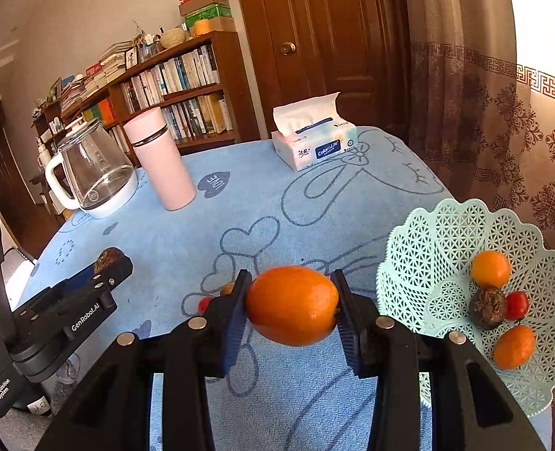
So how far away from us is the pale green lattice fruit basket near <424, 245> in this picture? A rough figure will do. 203 mm
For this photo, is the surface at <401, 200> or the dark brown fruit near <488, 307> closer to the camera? the dark brown fruit near <488, 307>
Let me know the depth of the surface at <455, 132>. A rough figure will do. 627 mm
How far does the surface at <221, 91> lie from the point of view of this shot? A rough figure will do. 1034 mm
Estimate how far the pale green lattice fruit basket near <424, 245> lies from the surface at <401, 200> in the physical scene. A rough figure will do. 101 mm
